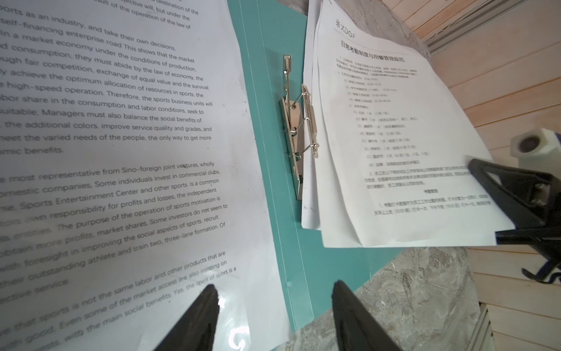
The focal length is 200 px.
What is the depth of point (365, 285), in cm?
24.2
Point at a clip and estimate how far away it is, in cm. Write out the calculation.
Position in the image: (293, 117)
Edge pixels: (285, 128), (315, 123)
Size in pixels = √((315 − 285)² + (128 − 123)²) = 30 px
Actual size ≈ 3.0 cm
Depth = focal length × actual size / size in pixels = 200 × 3.0 / 30 = 20.0 cm
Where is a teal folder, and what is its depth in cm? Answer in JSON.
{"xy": [269, 27], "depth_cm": 20.6}
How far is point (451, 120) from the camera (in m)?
0.278
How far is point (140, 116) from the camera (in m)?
0.128
